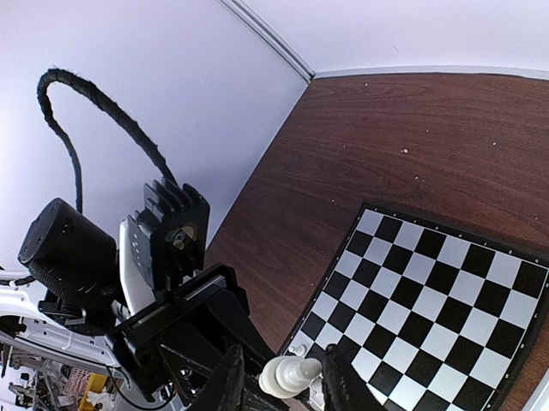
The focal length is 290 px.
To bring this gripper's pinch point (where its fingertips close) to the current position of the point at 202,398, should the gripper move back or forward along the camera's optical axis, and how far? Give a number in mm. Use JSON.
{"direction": "back", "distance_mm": 32}

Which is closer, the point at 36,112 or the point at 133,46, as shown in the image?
the point at 36,112

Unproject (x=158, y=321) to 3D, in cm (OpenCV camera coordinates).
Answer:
(-6.9, 6.8, 14.8)

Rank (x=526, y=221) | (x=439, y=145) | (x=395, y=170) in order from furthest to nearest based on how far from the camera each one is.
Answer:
(x=395, y=170) > (x=439, y=145) > (x=526, y=221)

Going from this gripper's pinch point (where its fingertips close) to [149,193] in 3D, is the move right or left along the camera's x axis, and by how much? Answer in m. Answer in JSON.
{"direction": "left", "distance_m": 0.060}

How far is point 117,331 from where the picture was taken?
14.2 cm

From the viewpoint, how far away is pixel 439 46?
1.329ft

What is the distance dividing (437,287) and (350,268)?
0.403 feet

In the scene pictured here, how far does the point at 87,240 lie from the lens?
174 mm

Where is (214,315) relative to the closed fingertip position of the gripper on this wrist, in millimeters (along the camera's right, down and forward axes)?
(-38, 10, 65)

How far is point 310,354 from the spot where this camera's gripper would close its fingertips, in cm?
29.2

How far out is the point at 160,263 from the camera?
0.128 meters

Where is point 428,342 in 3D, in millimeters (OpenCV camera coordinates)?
(156, 146, 253)

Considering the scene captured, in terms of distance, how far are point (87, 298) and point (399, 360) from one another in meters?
0.305

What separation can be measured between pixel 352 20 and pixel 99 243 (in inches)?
21.96

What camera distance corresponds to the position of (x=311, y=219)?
1.588 ft

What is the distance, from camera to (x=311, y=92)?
0.680 metres

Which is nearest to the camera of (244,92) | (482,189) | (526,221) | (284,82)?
(526,221)

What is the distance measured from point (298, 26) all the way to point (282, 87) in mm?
182

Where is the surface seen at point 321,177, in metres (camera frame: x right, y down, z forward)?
(0.075, -0.046, 0.515)

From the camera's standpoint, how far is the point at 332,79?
0.644 metres

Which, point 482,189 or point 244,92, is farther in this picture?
point 244,92

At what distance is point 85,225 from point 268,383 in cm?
16.3

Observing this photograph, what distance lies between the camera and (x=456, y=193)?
32.3 centimetres

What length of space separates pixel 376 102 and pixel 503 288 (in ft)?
1.301

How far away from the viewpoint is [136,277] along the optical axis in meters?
0.151

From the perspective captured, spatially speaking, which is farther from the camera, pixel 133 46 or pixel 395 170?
pixel 133 46
